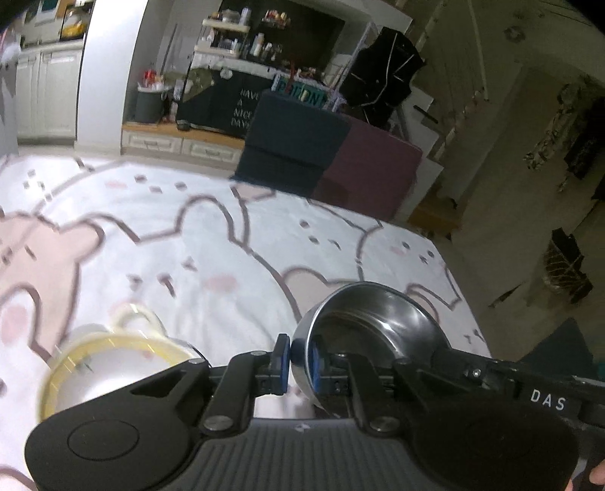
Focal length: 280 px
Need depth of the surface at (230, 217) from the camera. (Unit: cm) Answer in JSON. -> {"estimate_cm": 49.0}
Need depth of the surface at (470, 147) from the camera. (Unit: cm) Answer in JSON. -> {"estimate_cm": 235.4}
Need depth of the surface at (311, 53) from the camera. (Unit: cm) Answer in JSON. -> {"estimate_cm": 169.1}
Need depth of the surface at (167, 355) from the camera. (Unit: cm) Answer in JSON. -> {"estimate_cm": 23.2}
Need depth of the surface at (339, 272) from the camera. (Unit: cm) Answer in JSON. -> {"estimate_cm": 50.3}
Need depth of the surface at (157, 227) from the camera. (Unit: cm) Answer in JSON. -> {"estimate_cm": 40.8}
